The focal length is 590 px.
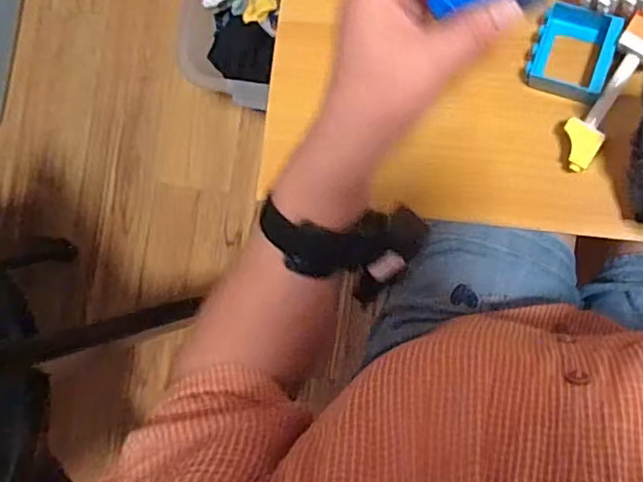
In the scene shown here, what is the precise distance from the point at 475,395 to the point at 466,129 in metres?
0.277

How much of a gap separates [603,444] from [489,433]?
5.1 centimetres

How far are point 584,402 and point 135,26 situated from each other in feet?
3.780

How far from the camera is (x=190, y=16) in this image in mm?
867

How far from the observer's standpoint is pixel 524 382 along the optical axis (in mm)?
285

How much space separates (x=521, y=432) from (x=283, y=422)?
13.3cm

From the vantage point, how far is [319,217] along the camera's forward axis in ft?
1.195

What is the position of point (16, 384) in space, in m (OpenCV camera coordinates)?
(-0.304, 0.149, 0.700)

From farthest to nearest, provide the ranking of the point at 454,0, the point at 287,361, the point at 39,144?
the point at 39,144, the point at 287,361, the point at 454,0

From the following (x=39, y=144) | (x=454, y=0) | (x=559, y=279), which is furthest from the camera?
(x=39, y=144)

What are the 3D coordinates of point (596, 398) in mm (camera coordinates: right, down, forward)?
(135, 76, 267)

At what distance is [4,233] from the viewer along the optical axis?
4.233 feet

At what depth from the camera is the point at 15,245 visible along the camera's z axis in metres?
1.261

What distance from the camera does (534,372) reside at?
11.48 inches

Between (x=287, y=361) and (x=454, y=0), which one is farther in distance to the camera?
(x=287, y=361)

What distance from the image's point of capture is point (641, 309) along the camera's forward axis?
48.5 cm

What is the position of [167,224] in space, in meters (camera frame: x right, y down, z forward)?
(-0.272, -0.033, 1.196)

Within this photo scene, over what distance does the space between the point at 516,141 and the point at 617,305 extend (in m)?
0.184

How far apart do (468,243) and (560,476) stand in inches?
11.80

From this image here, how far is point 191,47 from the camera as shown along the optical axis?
2.862 ft

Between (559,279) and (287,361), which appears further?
(559,279)

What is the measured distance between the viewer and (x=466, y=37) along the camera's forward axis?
0.302 meters
